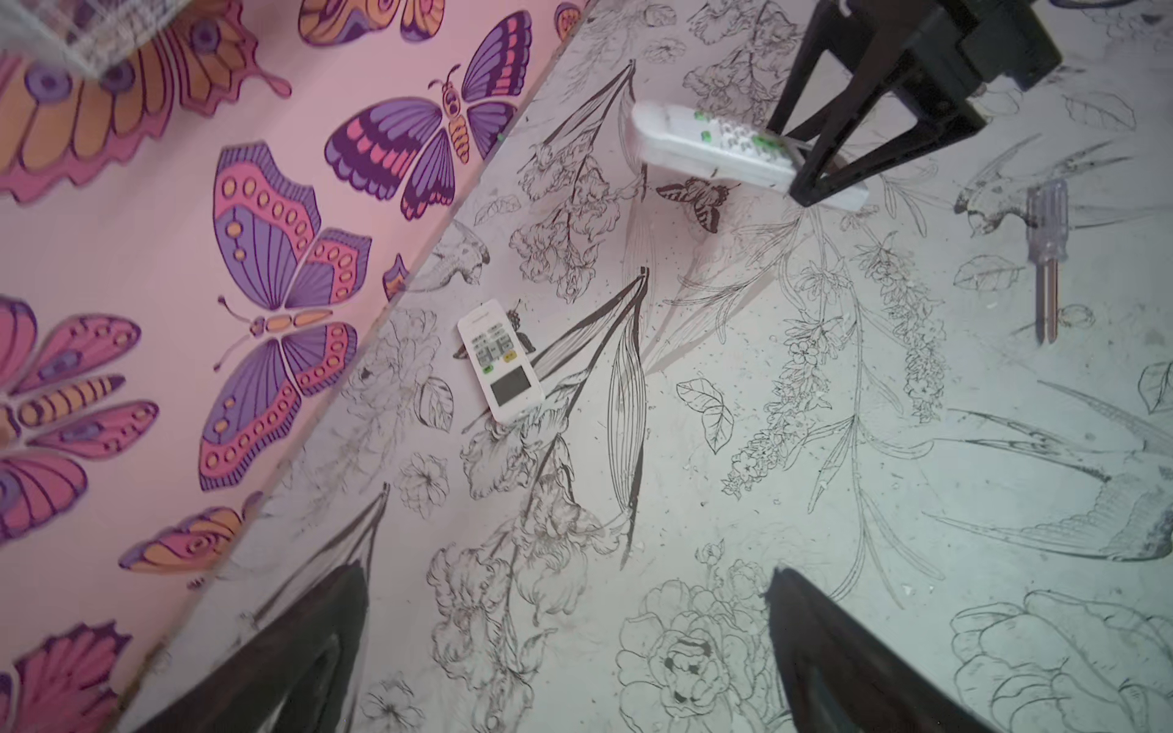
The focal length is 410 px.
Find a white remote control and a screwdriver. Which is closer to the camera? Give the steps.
White remote control: at (710, 148), depth ≈ 23.4 cm
Screwdriver: at (1045, 196), depth ≈ 35.4 cm
Comparison: 23.4 < 35.4
Answer: white remote control
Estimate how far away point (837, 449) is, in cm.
32.3
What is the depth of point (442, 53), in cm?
51.2
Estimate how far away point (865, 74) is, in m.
0.198
